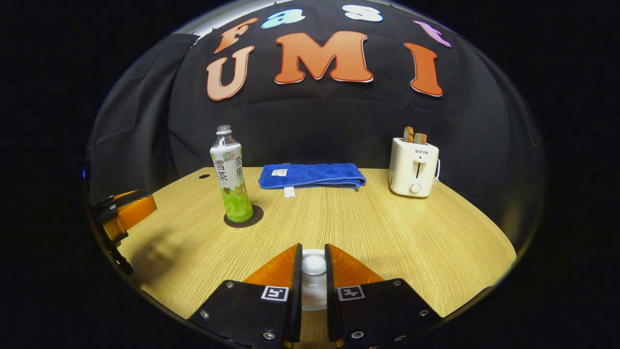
1. Say how far the white toaster at <413, 166> is from the folded blue towel at <310, 175>. Use a full sentence.
A straight line from the white toaster at <413, 166> to the folded blue towel at <310, 175> would be 32.9 cm long.
2. How distant is the bottle at <231, 174> from the lid at <313, 265>? Use a full sentence.
The lid at <313, 265> and the bottle at <231, 174> sit about 23.3 cm from each other.
3. The bottle at <231, 174> closer than 10 cm to the lens? Yes or no?
No.
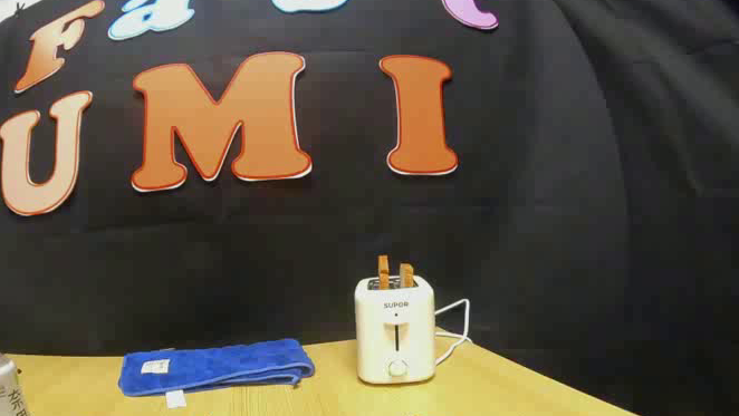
4. Say how far the spot at <549, 371> is from the spot at <502, 167>. Use a full sentence.
A straight line from the spot at <549, 371> to the spot at <502, 167> would be 58.1 cm long.
5. How distant is the spot at <322, 219> from the spot at <314, 180>? Use a full sentence.
The spot at <314, 180> and the spot at <322, 219> sit about 9.2 cm from each other.
6. The spot at <314, 180> closer than 50 cm to the lens? Yes or no?
No.
